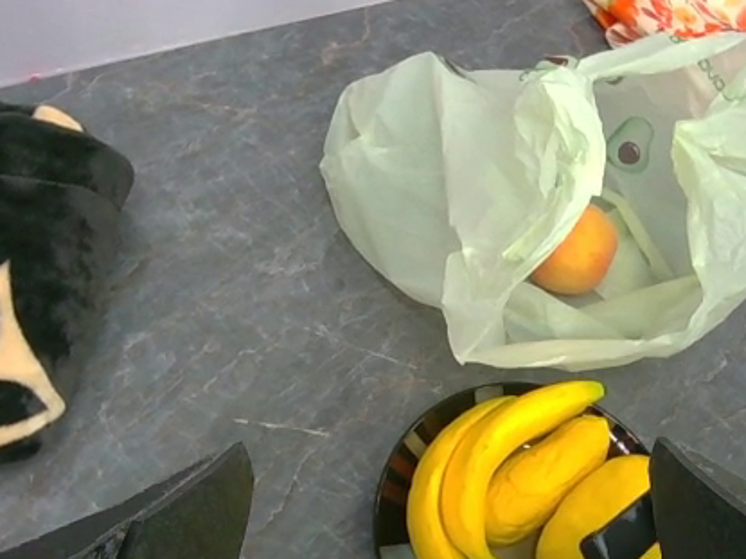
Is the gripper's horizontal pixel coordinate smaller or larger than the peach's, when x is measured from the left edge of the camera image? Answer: Smaller.
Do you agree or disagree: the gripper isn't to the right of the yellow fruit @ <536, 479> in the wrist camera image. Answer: Agree.
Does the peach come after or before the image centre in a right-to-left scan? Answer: Before.
